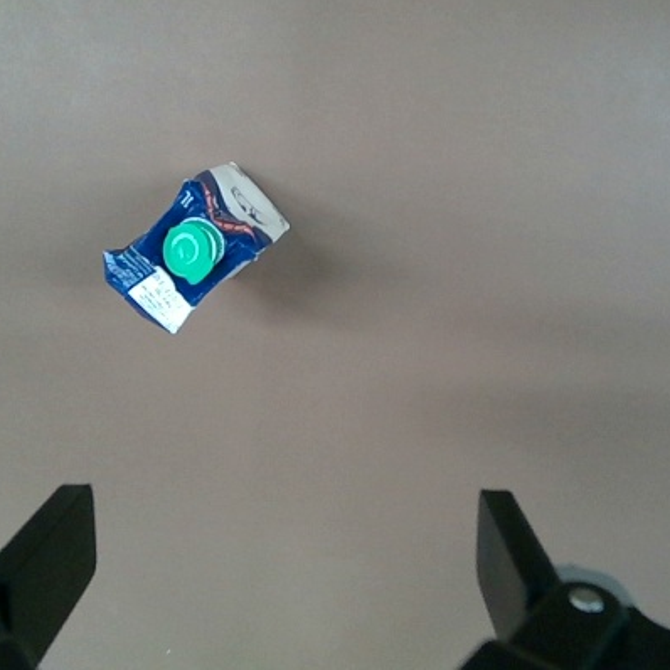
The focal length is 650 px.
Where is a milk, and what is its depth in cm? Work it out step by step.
Location: (196, 253)
Edges: (164, 214), (224, 280)
Size in the image = sqrt((224 - 164)^2 + (280 - 214)^2) = 89 px
Real size ≈ 5.2 cm
Distance = focal length * real size / size in the image = 650 * 5.2 / 89 = 38.0 cm
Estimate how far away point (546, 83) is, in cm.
54.4
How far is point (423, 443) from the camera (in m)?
0.60
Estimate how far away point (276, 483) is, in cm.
61.5
